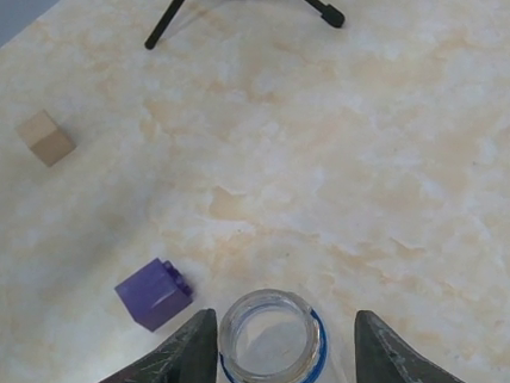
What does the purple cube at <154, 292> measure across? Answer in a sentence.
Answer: From the image, the width of the purple cube at <154, 292> is estimated at 4.3 cm.
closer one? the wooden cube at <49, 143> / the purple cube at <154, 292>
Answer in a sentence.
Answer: Between the wooden cube at <49, 143> and the purple cube at <154, 292>, the one more in the foreground is the purple cube.
